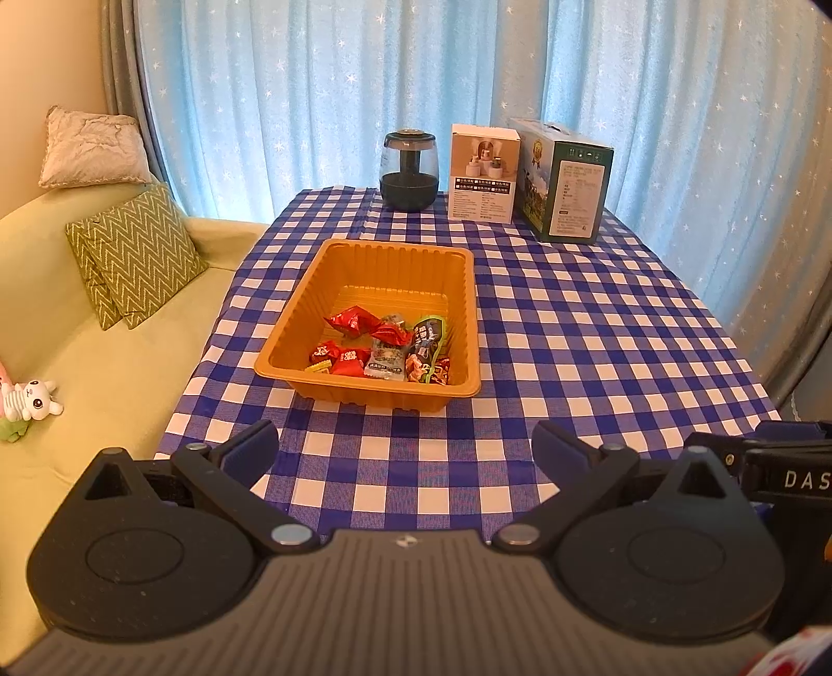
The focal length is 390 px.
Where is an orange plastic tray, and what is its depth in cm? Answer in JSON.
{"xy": [291, 343], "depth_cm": 41.4}
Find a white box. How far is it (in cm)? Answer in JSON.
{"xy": [483, 173], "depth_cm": 71.0}
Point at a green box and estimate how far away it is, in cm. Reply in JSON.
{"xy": [563, 179], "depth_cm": 62.5}
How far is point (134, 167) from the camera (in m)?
1.026
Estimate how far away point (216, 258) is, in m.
1.252
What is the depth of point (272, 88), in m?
0.953
